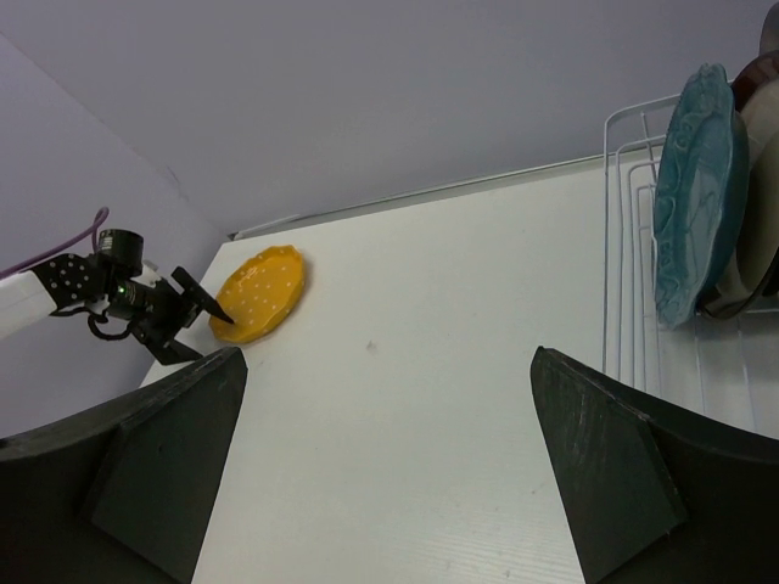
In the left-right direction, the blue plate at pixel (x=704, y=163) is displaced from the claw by 259mm to the right.
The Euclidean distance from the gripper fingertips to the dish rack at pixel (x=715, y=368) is 371mm.
